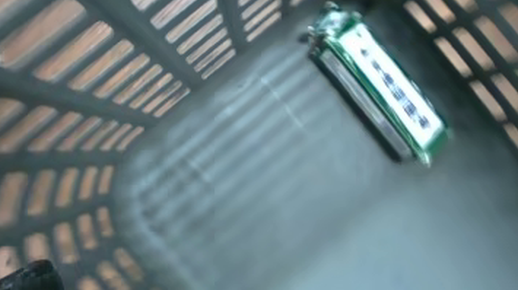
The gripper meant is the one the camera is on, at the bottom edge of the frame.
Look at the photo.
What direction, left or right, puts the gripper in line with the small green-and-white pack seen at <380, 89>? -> Right.
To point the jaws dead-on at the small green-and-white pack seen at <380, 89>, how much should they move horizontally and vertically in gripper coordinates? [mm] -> Right by 42 millimetres, down by 36 millimetres.
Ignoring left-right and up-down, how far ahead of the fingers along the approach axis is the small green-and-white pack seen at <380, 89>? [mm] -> About 195 millimetres.
